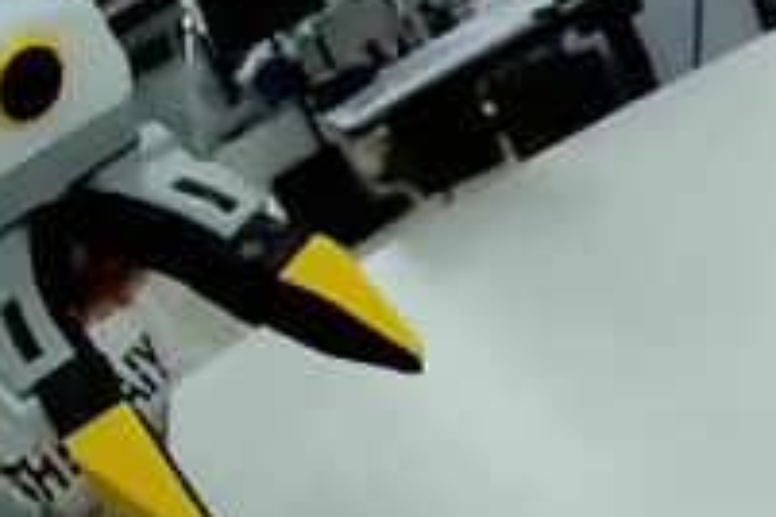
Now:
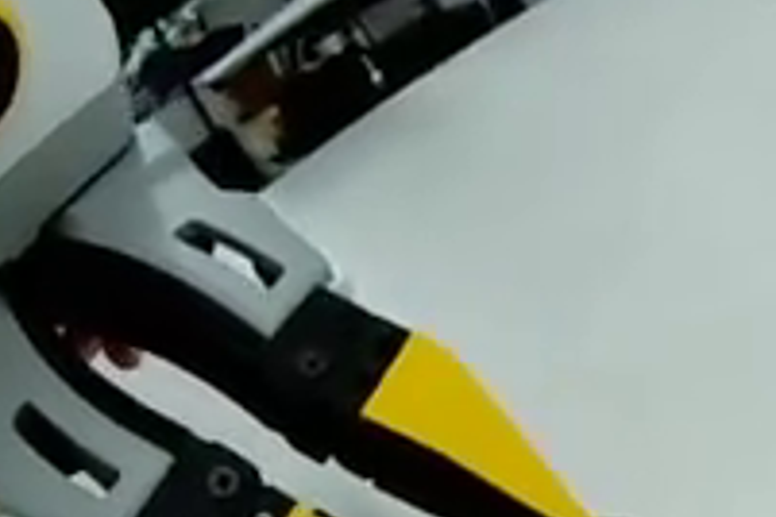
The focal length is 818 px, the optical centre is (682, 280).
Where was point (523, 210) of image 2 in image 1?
[656, 313]
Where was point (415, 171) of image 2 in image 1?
[546, 250]
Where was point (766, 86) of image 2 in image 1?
out of view
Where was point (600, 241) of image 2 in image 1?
[731, 358]
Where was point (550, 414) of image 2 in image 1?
out of view
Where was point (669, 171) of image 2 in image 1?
out of view
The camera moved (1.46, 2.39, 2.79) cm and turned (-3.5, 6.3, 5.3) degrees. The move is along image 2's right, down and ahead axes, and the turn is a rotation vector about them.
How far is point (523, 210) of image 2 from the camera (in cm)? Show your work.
Same point in image 1: (656, 313)
Lens distortion: small
With the camera's turn undone = (656, 313) rotated by (3.5, -6.3, -5.3) degrees = (566, 270)
Parallax in y = 270 - 210 = 60 px
Pixels from centre = 270 - 280 = -10 px
Depth = (focal length × move down - pixels from centre × move ahead) / parallax = (818 × 2.39 - (-10) × 2.79) / 60 = (1955.02 - (-27.9)) / 60 = 1982.92 / 60 = 33.0 cm
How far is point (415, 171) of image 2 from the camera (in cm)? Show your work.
Same point in image 1: (546, 250)
Lens distortion: too large to triangulate
Depth by eye ≈ 43.5 cm
